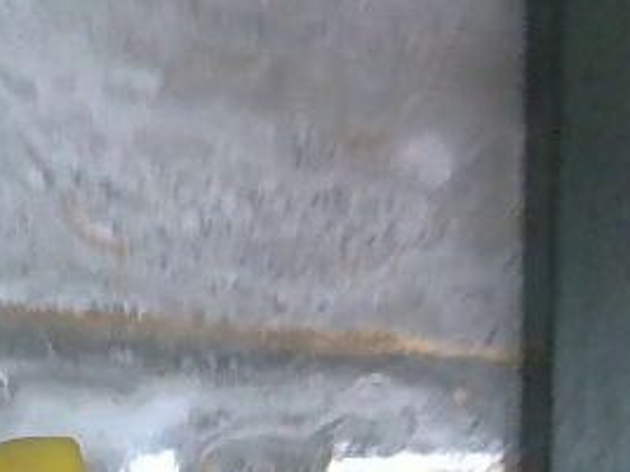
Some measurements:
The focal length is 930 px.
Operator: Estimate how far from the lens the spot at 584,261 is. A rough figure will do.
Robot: 0.16 m.
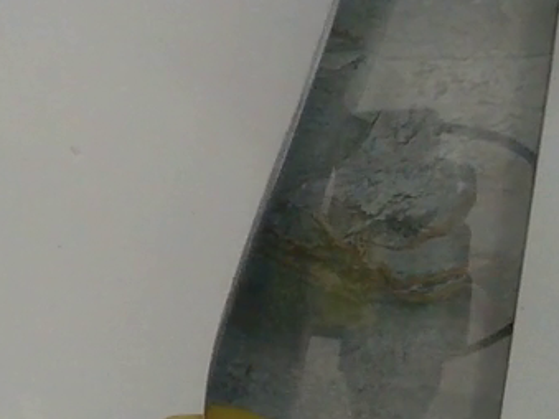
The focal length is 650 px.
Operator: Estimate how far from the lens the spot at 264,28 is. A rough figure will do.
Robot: 0.20 m.
